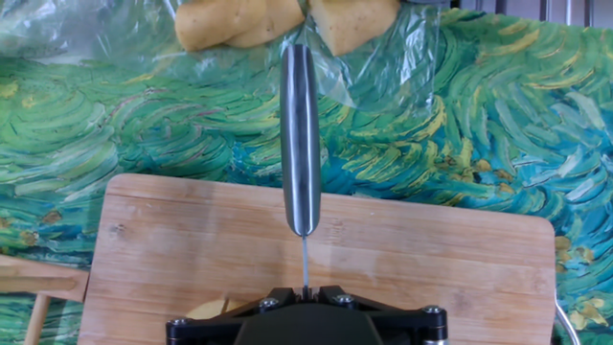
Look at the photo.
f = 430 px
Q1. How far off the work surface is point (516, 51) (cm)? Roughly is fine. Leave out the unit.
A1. 0

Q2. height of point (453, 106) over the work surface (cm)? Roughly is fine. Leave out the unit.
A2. 0

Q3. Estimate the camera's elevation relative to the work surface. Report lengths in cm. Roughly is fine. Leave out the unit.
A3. 34

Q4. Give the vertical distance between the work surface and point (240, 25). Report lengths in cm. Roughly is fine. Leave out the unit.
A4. 2

